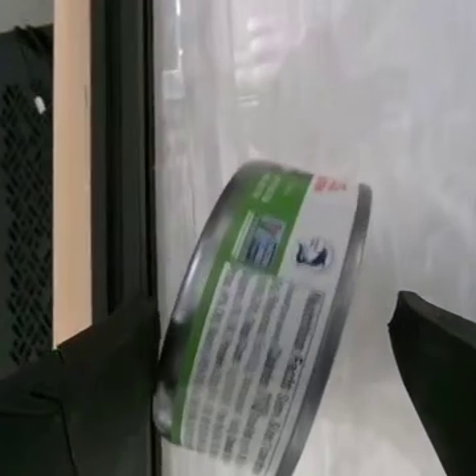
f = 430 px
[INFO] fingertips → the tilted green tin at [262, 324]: 2.5 cm
